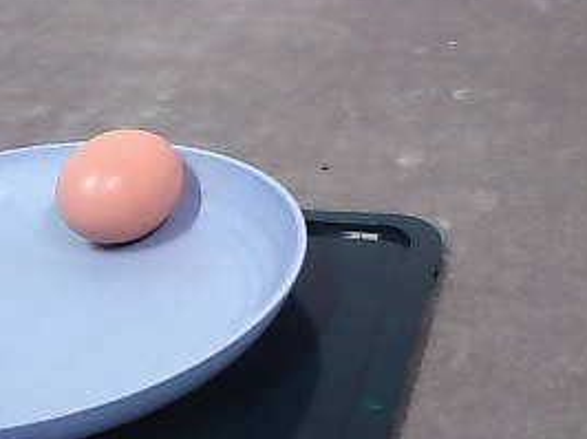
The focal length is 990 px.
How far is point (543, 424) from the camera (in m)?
0.314
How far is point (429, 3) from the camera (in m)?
0.678
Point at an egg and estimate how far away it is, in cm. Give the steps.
Location: (122, 184)
Endpoints: (74, 231), (166, 139)
Apparent size = sqrt((166 - 74)^2 + (231 - 139)^2) = 130 px
Physical size: about 5.4 cm
Distance from the camera = focal length * physical size / apparent size = 990 * 5.4 / 130 = 41.1 cm
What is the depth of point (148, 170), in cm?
39.4
